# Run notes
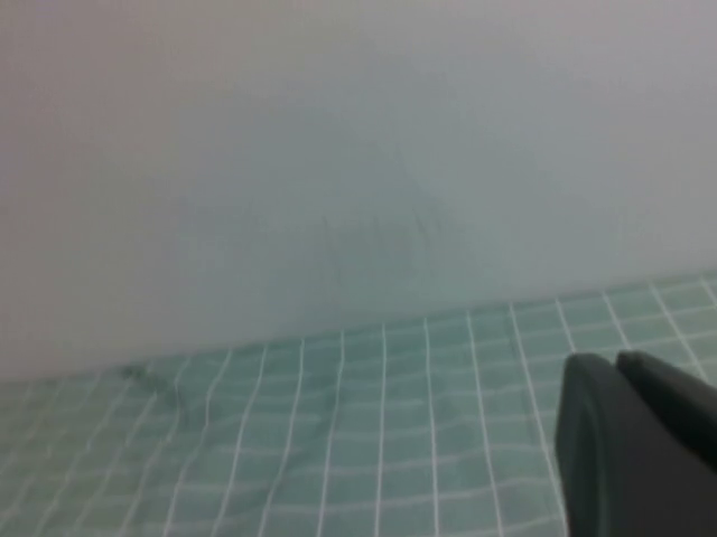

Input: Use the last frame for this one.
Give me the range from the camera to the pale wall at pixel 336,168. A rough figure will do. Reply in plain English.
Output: Around 27 inches.
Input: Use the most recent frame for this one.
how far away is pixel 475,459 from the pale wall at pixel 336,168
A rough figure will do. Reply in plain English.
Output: Roughly 12 inches.
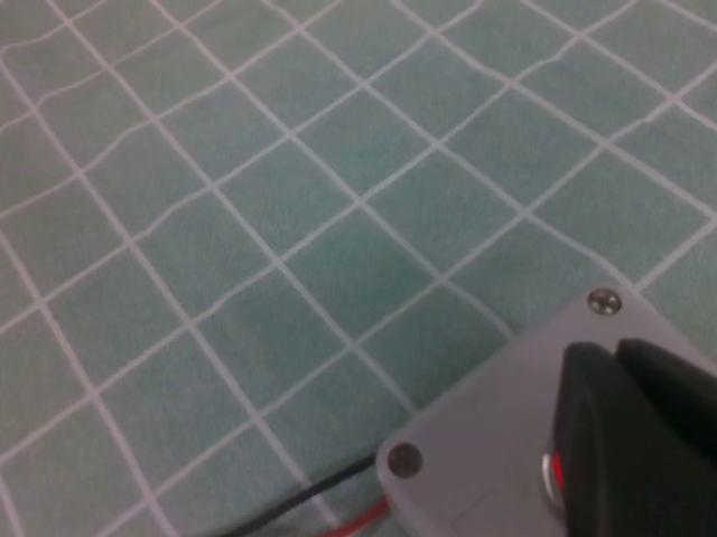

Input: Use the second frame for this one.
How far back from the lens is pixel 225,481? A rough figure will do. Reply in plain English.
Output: It's about 9 inches away.
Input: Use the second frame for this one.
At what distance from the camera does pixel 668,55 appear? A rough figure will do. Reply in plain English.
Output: It's 11 inches away.
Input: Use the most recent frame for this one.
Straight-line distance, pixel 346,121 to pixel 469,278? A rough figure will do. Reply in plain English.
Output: About 4 inches, straight-line.
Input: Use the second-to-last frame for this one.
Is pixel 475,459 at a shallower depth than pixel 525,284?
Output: yes
